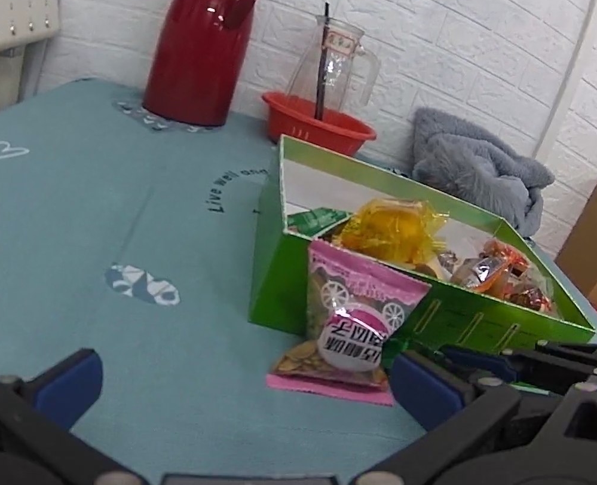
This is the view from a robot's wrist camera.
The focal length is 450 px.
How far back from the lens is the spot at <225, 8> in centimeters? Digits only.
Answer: 55.1
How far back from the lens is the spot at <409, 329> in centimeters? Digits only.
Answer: 28.6
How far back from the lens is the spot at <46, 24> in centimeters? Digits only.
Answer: 57.2
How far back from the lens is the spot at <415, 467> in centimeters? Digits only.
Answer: 6.6
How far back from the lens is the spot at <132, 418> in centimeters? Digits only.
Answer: 18.7
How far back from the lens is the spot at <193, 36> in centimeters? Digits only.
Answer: 55.8
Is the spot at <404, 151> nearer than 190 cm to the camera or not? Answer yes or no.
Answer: Yes
